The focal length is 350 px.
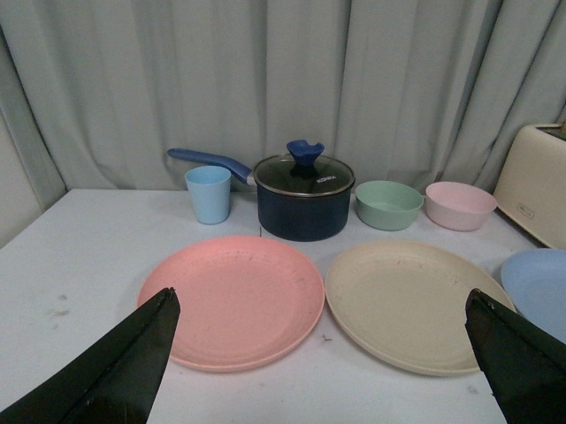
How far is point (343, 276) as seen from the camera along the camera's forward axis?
483 millimetres

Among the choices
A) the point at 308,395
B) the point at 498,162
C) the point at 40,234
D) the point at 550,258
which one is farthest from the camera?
the point at 498,162

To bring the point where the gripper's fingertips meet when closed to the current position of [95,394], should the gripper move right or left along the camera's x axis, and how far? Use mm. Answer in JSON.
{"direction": "left", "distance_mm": 43}

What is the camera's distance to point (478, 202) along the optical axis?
2.161ft

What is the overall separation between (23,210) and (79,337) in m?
0.32

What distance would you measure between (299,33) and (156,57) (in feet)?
0.76

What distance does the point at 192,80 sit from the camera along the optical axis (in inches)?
22.60

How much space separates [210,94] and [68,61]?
22.9cm

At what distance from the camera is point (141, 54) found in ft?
1.81

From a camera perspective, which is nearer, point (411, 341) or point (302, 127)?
point (411, 341)

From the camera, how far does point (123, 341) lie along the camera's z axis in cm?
7.6

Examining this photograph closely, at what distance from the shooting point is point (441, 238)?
0.59 metres

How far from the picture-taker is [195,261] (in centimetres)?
50.4

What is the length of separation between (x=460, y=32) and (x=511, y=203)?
310 mm

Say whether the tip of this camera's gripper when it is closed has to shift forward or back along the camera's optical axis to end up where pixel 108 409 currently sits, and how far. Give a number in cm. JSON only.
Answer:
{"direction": "back", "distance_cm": 3.3}

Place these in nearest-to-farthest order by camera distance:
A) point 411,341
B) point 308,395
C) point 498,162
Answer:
point 308,395 → point 411,341 → point 498,162

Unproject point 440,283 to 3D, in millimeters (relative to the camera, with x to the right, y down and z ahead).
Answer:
(217, 92, 483)

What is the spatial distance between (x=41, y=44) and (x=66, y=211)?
11.01 inches

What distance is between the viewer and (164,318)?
9.1 centimetres

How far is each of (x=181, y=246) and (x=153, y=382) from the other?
493mm

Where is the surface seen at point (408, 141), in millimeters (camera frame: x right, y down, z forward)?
(232, -140, 653)

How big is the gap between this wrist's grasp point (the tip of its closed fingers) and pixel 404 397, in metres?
0.31

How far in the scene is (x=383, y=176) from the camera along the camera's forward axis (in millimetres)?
685

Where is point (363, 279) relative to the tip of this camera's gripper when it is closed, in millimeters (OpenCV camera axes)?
(103, 65, 387)

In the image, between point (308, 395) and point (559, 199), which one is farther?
point (559, 199)

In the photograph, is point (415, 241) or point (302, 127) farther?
point (302, 127)

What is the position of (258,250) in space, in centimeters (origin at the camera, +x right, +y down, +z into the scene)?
(-3.6, 4.9, 52.5)
